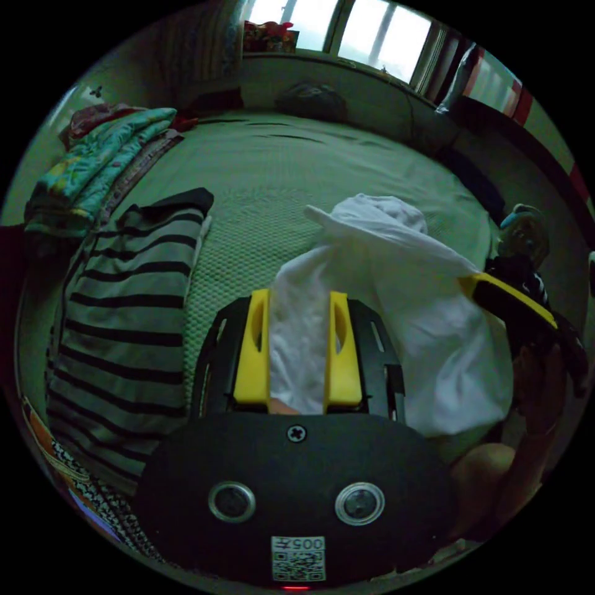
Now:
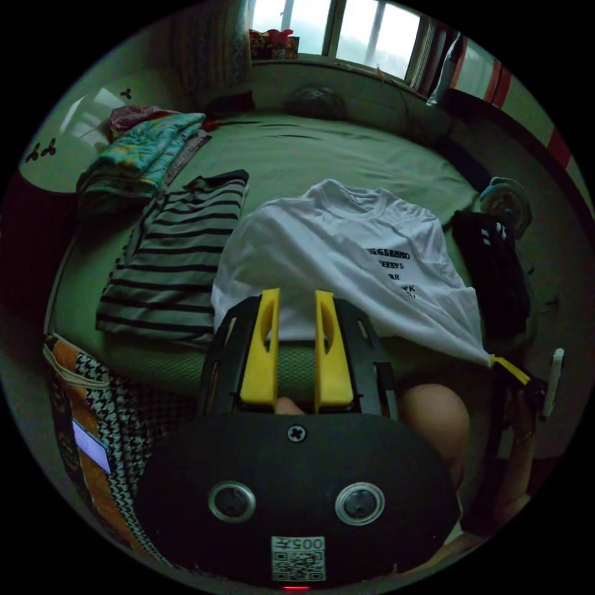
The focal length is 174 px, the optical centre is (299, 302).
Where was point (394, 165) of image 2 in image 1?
[413, 182]
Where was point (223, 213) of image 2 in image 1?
[156, 294]
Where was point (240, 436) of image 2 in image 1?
on the gripper
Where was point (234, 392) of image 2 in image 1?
on the gripper
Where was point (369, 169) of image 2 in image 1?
[390, 187]
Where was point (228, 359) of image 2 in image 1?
on the gripper
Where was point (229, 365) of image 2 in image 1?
on the gripper
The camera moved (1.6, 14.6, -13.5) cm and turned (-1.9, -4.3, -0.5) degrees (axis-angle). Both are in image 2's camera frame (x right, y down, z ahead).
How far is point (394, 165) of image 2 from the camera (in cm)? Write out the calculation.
In image 1: (413, 182)
Lens distortion: too large to triangulate
Depth ≈ 48.1 cm
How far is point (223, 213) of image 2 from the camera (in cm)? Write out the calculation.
In image 1: (156, 294)
Lens distortion: too large to triangulate
Depth ≈ 27.1 cm
